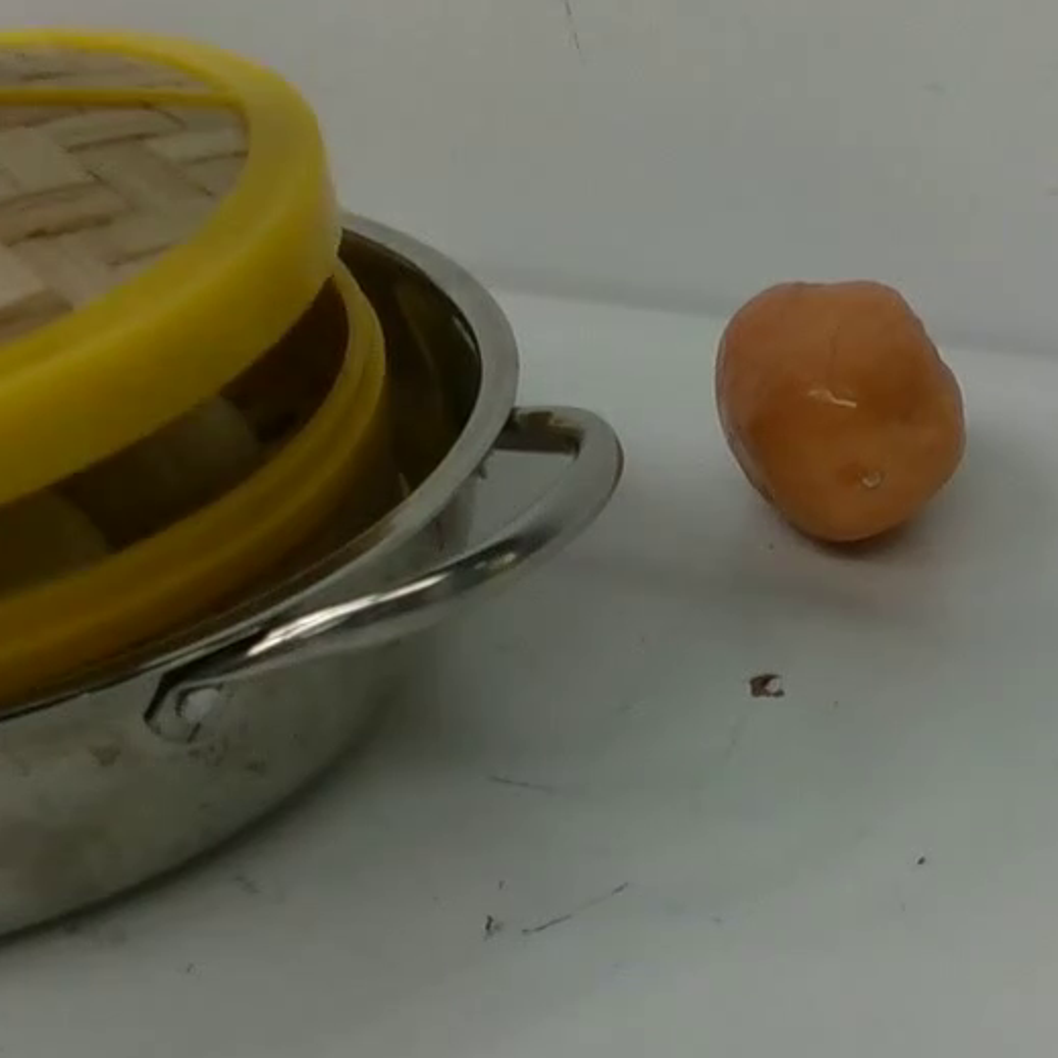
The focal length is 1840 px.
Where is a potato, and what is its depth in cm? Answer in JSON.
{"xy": [836, 388], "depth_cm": 40.9}
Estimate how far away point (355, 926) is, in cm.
34.4
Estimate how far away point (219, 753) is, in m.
0.326
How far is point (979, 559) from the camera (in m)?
0.443
